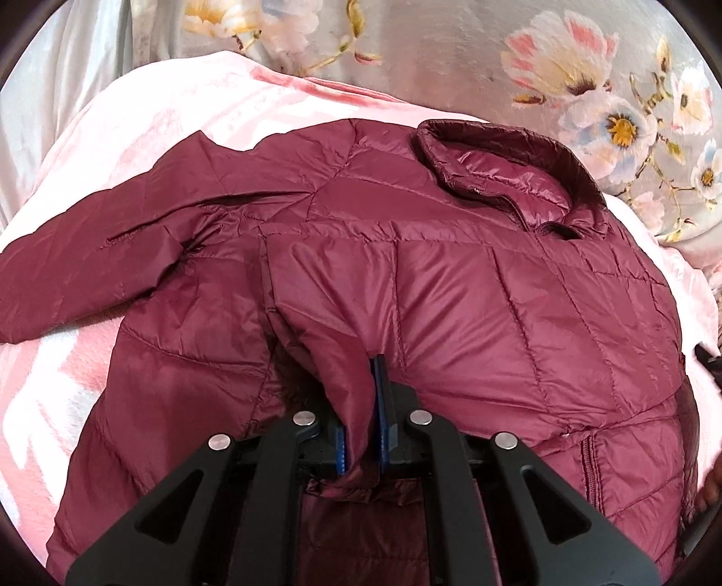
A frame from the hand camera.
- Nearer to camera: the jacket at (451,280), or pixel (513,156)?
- the jacket at (451,280)
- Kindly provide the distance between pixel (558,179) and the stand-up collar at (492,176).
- 10.5 centimeters
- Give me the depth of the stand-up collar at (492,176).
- 25.6 centimeters
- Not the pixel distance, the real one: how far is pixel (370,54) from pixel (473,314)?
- 41.6 centimeters
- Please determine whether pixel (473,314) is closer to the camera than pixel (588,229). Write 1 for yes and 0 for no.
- 1
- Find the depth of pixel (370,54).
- 30.8 centimeters
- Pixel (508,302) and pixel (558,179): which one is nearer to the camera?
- pixel (508,302)
